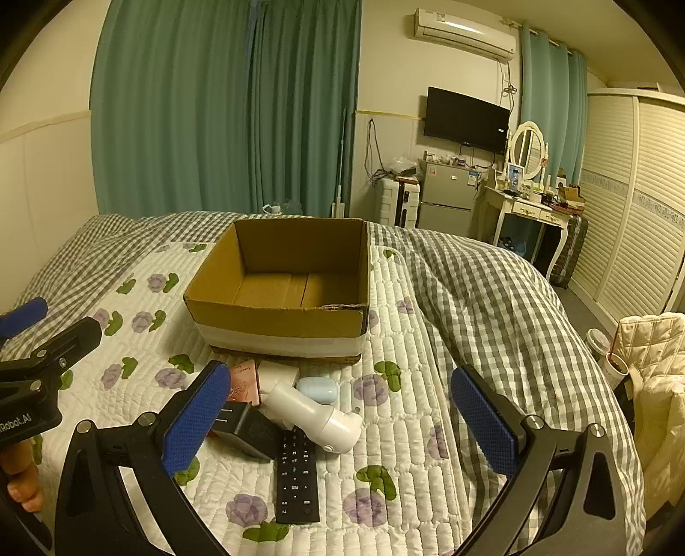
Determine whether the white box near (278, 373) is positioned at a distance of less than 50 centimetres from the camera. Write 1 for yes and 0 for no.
1
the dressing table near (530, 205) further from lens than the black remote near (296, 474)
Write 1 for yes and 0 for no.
1
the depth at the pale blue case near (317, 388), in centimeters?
29.0 centimetres
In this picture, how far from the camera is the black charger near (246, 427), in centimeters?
20.7 centimetres
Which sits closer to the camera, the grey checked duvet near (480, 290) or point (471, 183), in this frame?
the grey checked duvet near (480, 290)
